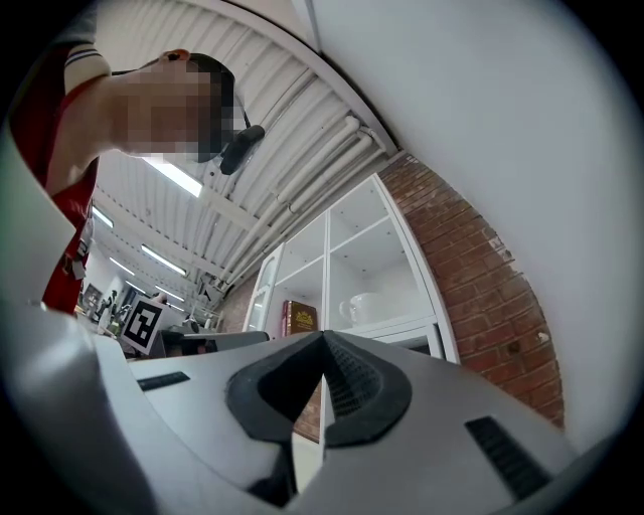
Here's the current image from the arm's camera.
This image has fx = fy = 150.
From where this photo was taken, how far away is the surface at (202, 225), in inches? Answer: 86.8 inches
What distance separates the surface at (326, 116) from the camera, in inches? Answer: 44.0 inches
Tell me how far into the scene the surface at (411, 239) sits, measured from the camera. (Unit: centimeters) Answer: 34.8 centimeters
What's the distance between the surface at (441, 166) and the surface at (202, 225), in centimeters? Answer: 313.9 centimeters
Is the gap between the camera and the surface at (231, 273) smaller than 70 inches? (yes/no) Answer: no
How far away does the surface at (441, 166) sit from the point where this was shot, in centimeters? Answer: 60.4 centimeters
